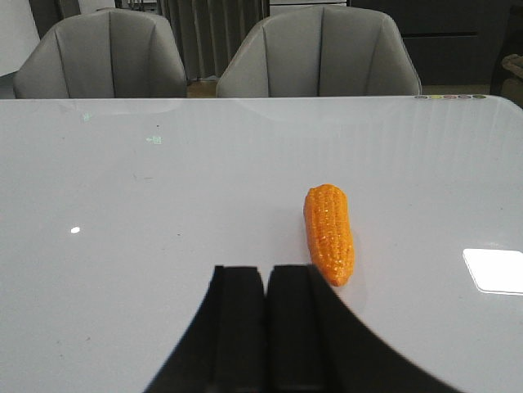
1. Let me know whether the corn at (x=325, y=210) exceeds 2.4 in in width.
no
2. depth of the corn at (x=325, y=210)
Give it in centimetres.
About 39.9 cm.
